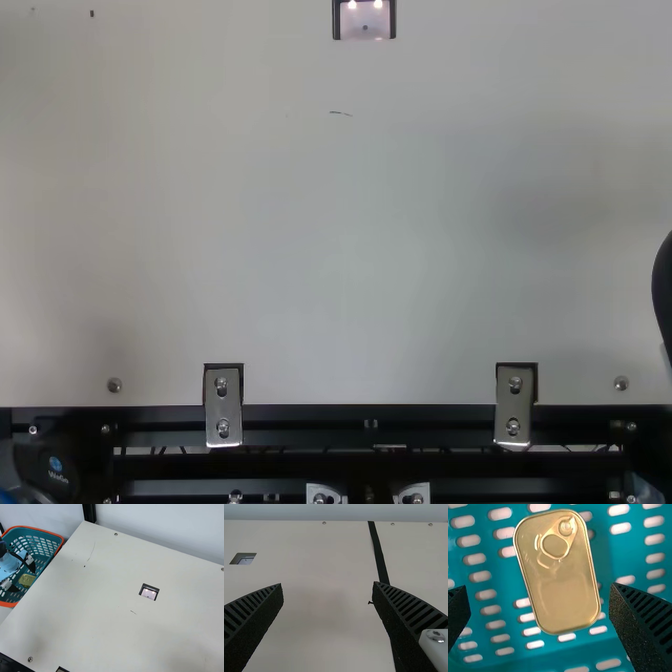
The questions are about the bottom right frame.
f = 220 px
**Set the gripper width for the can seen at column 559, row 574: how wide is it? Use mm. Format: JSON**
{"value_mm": 55}

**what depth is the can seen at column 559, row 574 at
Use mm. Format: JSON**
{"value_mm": 167}

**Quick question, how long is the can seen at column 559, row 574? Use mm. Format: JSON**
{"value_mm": 97}

